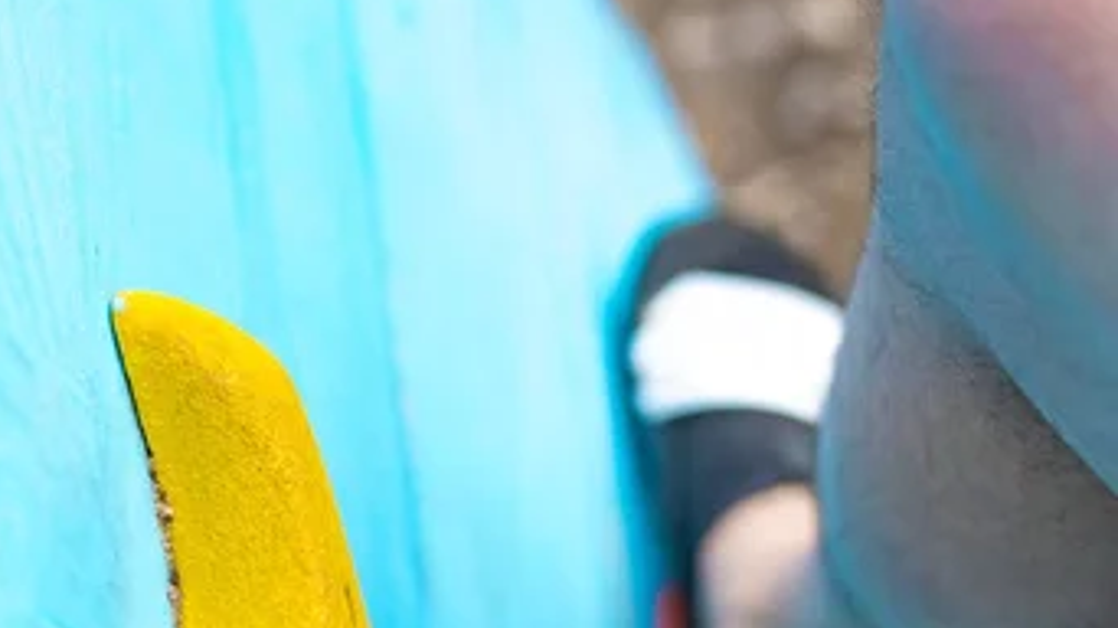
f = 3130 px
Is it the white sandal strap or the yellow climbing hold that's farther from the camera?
The white sandal strap.
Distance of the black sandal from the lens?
~103.3cm.
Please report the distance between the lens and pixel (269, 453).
~74.7cm.
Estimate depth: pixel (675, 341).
~106.2cm.
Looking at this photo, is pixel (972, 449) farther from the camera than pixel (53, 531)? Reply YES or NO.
YES.
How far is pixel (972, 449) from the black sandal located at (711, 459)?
~22.2cm.
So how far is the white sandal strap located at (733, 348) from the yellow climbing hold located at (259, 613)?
~35.8cm.
